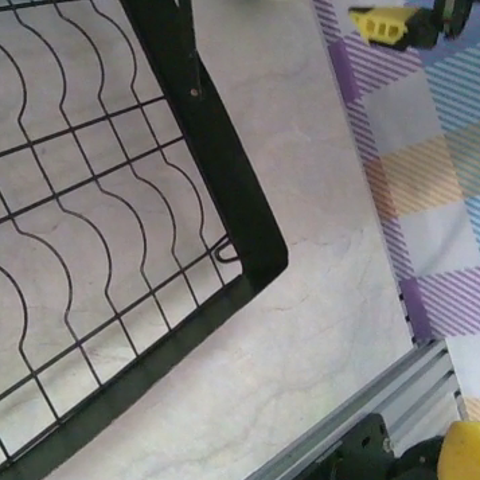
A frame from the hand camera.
In which direction and by how much should the end effector translate sideways to align with the dish rack at (249,196)? Answer: Right: 6.3 cm.
Tool tip moves 20 cm along its heading. Still short of the dish rack at (249,196) afterwards? True or false? Answer: True.
